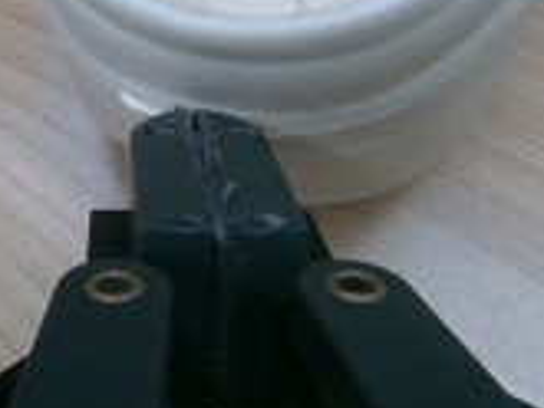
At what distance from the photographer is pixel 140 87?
4.60 inches

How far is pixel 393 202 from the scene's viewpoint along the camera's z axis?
0.496 ft

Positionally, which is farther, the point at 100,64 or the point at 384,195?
the point at 384,195

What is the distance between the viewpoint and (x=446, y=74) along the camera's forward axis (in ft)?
0.375

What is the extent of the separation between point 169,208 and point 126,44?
0.119 feet

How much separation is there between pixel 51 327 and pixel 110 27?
56 mm

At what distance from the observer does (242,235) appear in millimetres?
79

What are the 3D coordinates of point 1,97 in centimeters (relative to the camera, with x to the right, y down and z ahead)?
(-6.4, -2.5, 16.0)

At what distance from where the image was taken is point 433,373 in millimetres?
66

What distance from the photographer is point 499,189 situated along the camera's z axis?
0.504ft

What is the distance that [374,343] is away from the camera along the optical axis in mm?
69

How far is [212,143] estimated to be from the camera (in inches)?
3.83

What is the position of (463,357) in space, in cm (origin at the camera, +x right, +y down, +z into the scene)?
(1.6, 1.3, 6.8)

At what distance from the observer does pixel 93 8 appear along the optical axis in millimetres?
104

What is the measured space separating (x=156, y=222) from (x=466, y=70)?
0.201 ft

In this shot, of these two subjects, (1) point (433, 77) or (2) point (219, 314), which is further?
(1) point (433, 77)

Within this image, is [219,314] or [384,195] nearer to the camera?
[219,314]

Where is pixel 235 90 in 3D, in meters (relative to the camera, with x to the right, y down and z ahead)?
(-0.006, -0.017, 0.108)

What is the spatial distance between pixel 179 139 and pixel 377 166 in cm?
4.7

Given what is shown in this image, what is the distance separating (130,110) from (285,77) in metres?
0.032

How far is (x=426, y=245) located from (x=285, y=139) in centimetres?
4.8

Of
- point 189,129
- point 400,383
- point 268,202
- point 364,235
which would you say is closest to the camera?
point 400,383

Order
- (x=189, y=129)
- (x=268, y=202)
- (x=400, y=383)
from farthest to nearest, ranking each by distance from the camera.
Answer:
(x=189, y=129) > (x=268, y=202) > (x=400, y=383)
